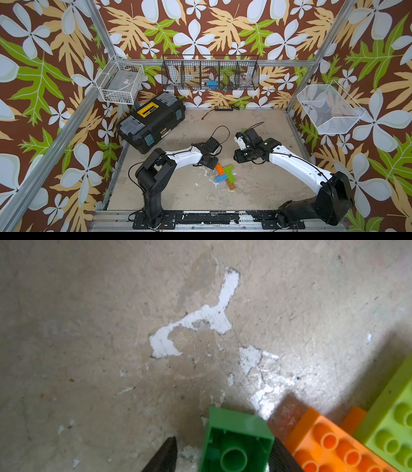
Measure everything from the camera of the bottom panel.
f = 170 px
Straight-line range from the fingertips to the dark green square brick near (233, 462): 1.1 centimetres.
